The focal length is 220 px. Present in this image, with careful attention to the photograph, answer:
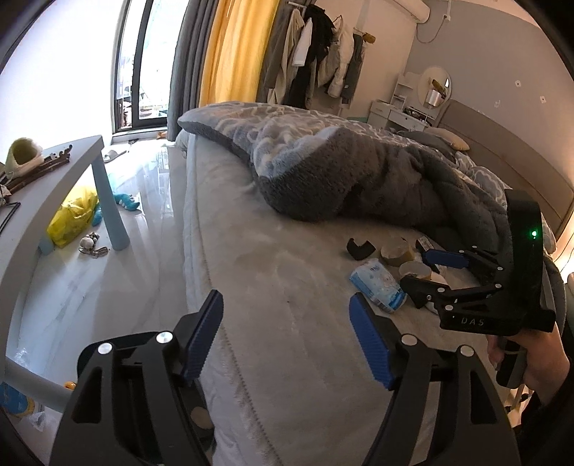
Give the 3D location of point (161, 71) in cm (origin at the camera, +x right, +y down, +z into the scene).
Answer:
(-112.2, -151.9, 133.0)

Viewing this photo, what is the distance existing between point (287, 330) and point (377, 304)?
0.11 m

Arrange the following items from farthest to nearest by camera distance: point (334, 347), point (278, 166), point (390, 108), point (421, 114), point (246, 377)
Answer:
1. point (390, 108)
2. point (421, 114)
3. point (278, 166)
4. point (334, 347)
5. point (246, 377)

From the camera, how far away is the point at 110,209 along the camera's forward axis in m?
0.61

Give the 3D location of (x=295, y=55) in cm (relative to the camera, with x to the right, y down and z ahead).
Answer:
(7.4, -133.7, 120.1)

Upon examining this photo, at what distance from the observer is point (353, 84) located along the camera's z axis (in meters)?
1.53

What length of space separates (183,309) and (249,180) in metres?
0.47

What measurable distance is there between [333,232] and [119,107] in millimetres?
2301

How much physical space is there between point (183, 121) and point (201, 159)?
0.29 meters

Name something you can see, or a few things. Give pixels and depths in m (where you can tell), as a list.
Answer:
- grey blanket (359, 179): 0.299 m
- tan tape roll (396, 251): 0.296 m
- blue-and-white tissue pack (377, 285): 0.239 m
- bed (273, 287): 0.226 m
- table (43, 201)

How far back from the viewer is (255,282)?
230 mm

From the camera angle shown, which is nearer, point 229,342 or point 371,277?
point 229,342

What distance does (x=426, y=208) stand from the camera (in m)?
0.38

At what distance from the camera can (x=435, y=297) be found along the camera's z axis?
6.11 inches

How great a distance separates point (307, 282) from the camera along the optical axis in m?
0.24

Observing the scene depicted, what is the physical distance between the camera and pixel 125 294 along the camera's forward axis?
0.59m

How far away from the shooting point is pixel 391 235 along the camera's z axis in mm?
378

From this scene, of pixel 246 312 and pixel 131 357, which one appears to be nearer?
pixel 131 357
